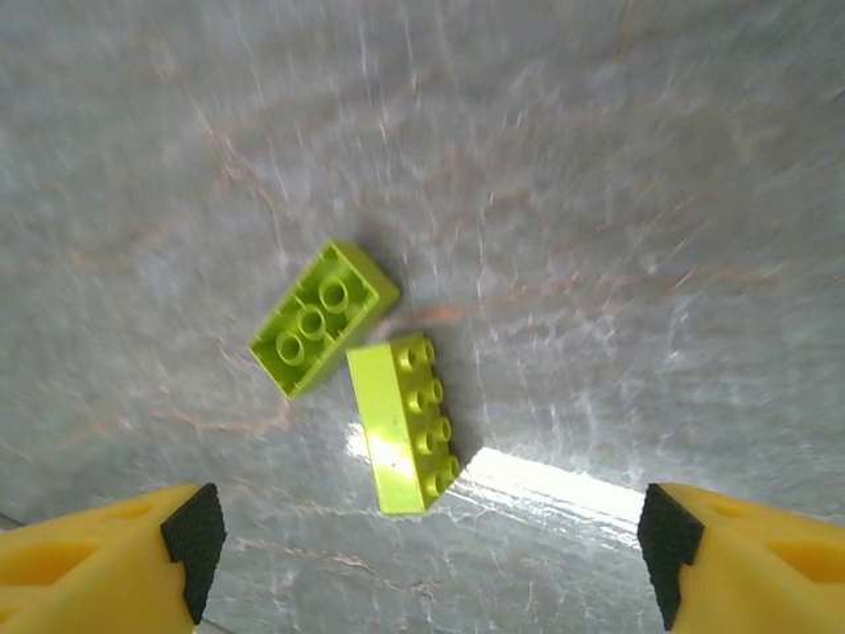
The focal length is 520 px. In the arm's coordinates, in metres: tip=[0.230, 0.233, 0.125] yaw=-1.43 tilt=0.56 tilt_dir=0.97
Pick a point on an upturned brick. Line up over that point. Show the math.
Upturned brick: pixel (324, 318)
Going straight down, the gripper lands at: (555, 382)
Error right in the picture ≈ -0.089 m
Error up in the picture ≈ 0.024 m
Picture right, in the arm's axes = (cos(yaw), sin(yaw)) = (cos(-1.43), sin(-1.43)) = (0.140, -0.990)
Picture up, in the arm's axes = (-sin(yaw), cos(yaw)) = (0.990, 0.140)
Move = error right × picture right + error up × picture up = -0.089 × (0.140, -0.990) + 0.024 × (0.990, 0.140) = (0.011, 0.091) m
New position = tip + move = (0.230, 0.233) + (0.011, 0.091) = (0.241, 0.324) m
Distance to move = √(0.011² + 0.091²) = 0.092 m
Already lined up (within 0.02 m)? 0.092 ≥ 0.02, so no
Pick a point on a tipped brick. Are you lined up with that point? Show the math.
Tipped brick: pixel (403, 423)
Going straight down, the gripper lands at: (555, 382)
Error right in the picture ≈ -0.048 m
Error up in the picture ≈ -0.012 m
Picture right, in the arm's axes = (cos(yaw), sin(yaw)) = (cos(-1.43), sin(-1.43)) = (0.140, -0.990)
Picture up, in the arm's axes = (-sin(yaw), cos(yaw)) = (0.990, 0.140)
Move = error right × picture right + error up × picture up = -0.048 × (0.140, -0.990) + (-0.012) × (0.990, 0.140) = (-0.019, 0.046) m
New position = tip + move = (0.230, 0.233) + (-0.019, 0.046) = (0.211, 0.279) m
Distance to move = √((-0.019)² + 0.046²) = 0.050 m
Lined up (within 0.02 m)? 0.050 ≥ 0.02, so no
